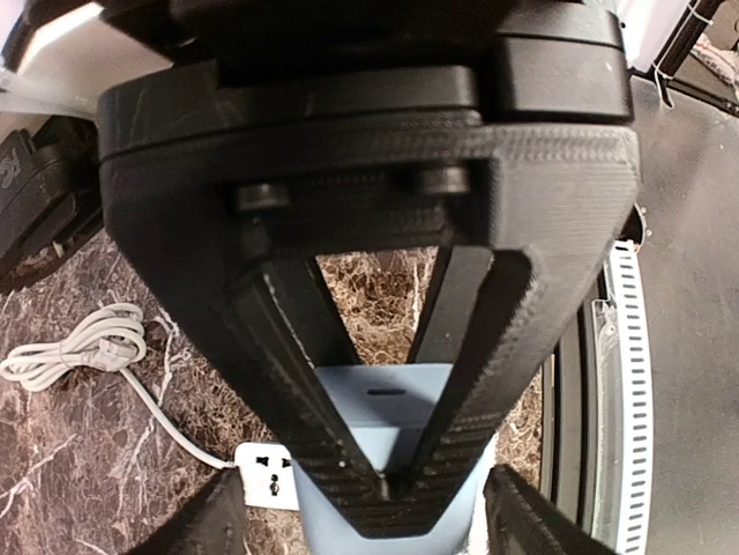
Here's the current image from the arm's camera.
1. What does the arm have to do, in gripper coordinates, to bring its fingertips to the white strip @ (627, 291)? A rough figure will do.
Shift 0.27 meters right, 0.06 meters down and 0.25 meters forward.
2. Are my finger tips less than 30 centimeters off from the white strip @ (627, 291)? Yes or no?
No
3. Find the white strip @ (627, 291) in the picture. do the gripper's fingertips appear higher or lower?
In the picture, the gripper's fingertips appear lower than the white strip @ (627, 291).
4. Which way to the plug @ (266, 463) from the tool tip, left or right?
Left, as far as I can tell.
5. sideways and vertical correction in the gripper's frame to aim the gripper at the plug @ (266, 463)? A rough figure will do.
In the gripper's frame, pointing the fingers straight at the plug @ (266, 463) calls for a shift of 0.07 meters left and 0.14 meters down.
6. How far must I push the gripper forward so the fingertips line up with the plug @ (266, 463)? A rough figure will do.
Close to 0.12 meters.
